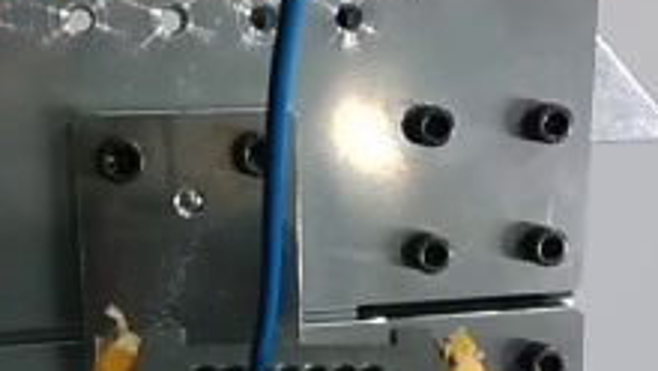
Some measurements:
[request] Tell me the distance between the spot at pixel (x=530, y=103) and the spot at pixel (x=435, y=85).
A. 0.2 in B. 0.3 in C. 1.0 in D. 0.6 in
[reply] C. 1.0 in
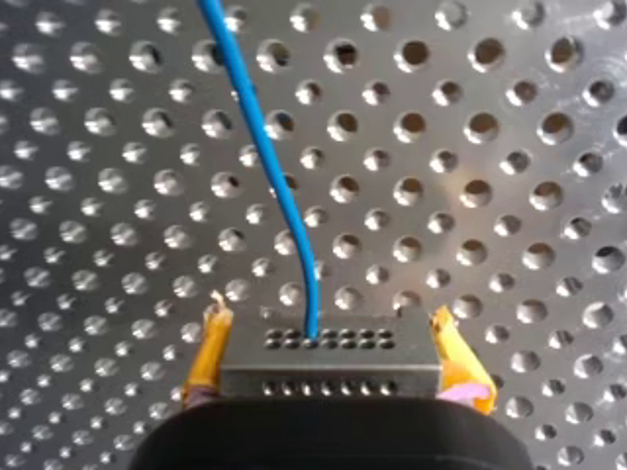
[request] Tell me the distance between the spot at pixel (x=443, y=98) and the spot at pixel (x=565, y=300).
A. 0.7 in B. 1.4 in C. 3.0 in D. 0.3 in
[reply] C. 3.0 in
